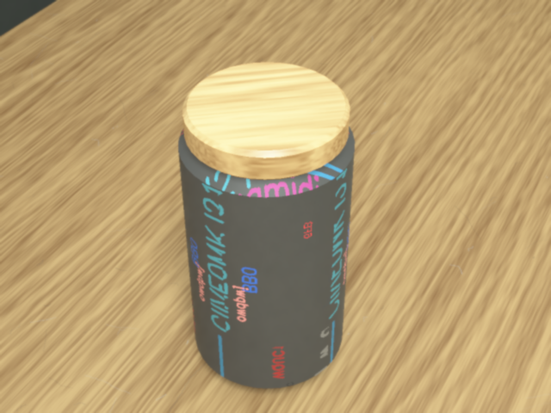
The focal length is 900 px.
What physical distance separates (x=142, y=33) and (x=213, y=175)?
392mm

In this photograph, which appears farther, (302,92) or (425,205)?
(425,205)

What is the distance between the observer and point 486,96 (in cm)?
66.5

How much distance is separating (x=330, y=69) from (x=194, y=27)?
5.04 inches

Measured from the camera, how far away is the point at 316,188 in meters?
0.38

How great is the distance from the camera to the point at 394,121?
2.101 ft

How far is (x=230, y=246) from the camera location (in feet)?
1.29

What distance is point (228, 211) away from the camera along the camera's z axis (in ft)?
1.25

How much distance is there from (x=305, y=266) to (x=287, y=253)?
13 millimetres

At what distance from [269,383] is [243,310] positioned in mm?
52

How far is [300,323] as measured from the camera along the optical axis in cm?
42.5

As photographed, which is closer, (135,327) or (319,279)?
(319,279)

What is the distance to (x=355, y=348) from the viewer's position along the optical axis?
1.572ft

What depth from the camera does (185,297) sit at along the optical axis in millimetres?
508

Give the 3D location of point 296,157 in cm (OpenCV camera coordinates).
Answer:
(0.9, -2.0, 36.5)

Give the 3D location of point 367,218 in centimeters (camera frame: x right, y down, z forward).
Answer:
(5.7, 0.8, 56.0)

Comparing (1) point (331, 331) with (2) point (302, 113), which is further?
(1) point (331, 331)
